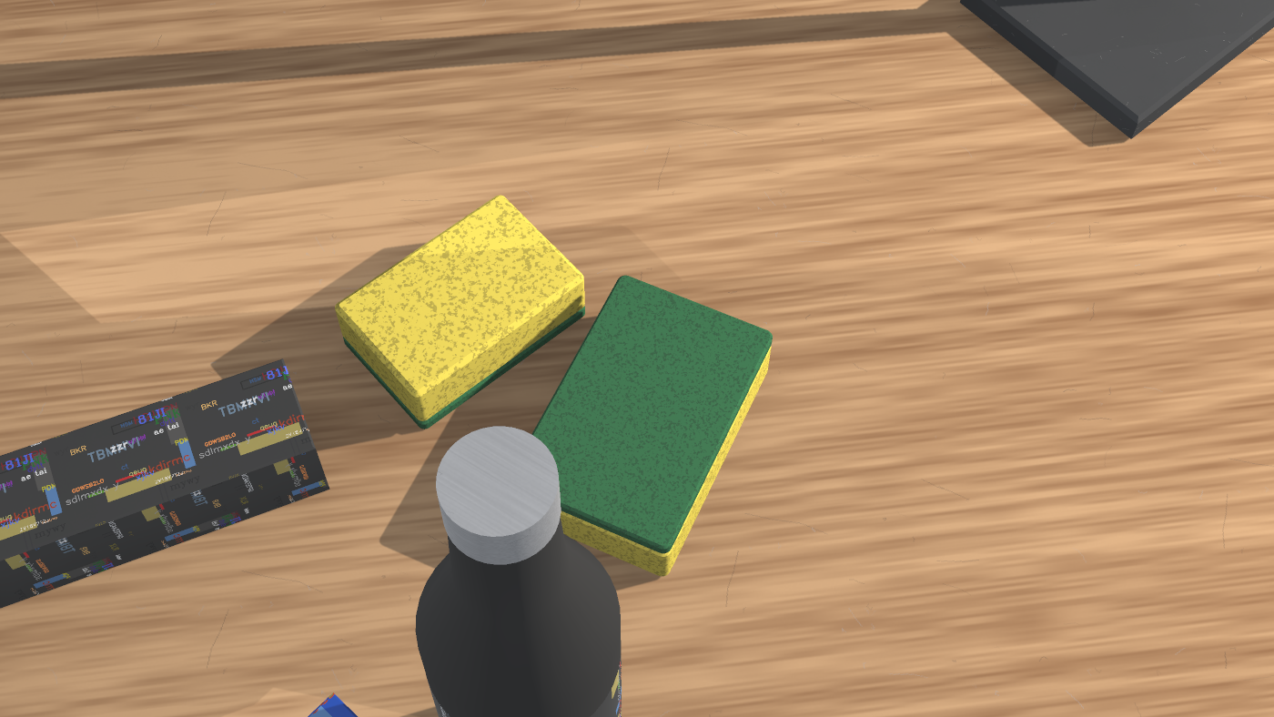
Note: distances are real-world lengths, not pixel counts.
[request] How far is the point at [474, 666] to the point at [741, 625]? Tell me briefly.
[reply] ~192 mm
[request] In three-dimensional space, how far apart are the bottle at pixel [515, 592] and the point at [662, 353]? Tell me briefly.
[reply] Straight line: 241 mm.
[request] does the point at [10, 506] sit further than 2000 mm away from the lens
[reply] No.
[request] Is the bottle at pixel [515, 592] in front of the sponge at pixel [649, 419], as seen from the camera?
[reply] Yes.
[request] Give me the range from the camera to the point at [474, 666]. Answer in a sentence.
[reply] The depth is 465 mm.
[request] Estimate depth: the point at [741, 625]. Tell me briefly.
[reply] Approximately 637 mm.
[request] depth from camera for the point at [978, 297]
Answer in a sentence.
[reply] The camera is 711 mm from the point at [978, 297].
